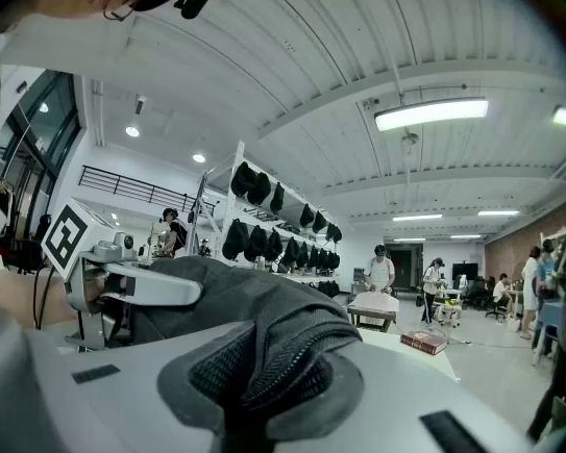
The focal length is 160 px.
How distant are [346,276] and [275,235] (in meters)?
4.90

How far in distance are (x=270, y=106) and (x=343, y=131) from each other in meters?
1.00

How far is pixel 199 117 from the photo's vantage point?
68.66 inches

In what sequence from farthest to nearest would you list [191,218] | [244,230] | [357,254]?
[357,254]
[191,218]
[244,230]

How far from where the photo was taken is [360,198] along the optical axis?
3.72m

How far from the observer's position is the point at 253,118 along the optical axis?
183.0 centimetres

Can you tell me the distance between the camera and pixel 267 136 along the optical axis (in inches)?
74.80

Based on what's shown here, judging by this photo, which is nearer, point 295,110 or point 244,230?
point 244,230

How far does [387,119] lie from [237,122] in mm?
1759

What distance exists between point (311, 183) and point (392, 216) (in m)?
2.84

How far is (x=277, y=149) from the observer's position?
7.828 ft

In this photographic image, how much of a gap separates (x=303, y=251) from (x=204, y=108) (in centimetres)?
212.4

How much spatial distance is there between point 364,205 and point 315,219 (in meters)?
2.83

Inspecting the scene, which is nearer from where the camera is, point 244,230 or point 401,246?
point 244,230

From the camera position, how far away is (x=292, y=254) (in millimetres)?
1350

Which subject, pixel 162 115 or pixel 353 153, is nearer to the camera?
pixel 162 115

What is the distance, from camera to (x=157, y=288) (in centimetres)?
11.1

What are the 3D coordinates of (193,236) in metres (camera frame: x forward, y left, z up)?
(1.276, 0.803, -0.082)

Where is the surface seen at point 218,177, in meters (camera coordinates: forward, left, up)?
(1.293, 0.558, 0.440)

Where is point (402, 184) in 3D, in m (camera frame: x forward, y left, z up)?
(2.506, -2.175, 0.792)

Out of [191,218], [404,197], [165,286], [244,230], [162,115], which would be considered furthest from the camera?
[404,197]

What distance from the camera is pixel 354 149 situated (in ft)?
7.31

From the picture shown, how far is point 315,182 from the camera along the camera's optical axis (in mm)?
3260
